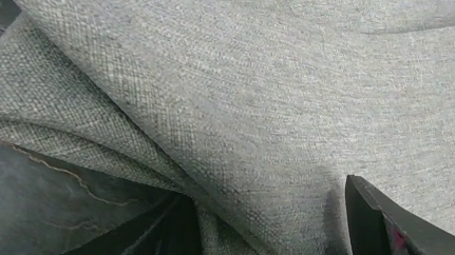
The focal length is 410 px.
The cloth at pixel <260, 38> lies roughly 6.0 centimeters from the fingertips.
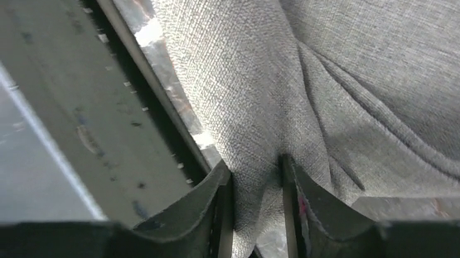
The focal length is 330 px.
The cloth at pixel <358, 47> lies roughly 6.6 centimeters from the fingertips.
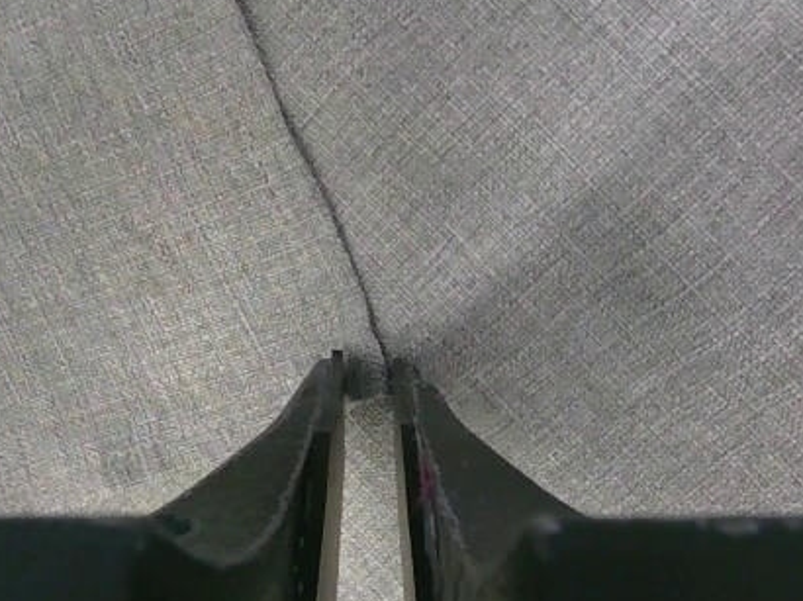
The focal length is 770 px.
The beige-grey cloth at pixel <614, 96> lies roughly 6.8 centimeters from the fingertips.
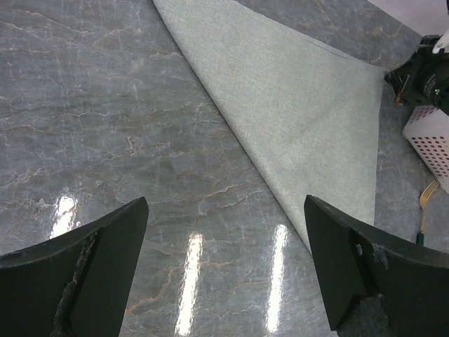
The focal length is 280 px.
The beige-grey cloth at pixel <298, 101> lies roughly 33.3 centimeters from the fingertips.
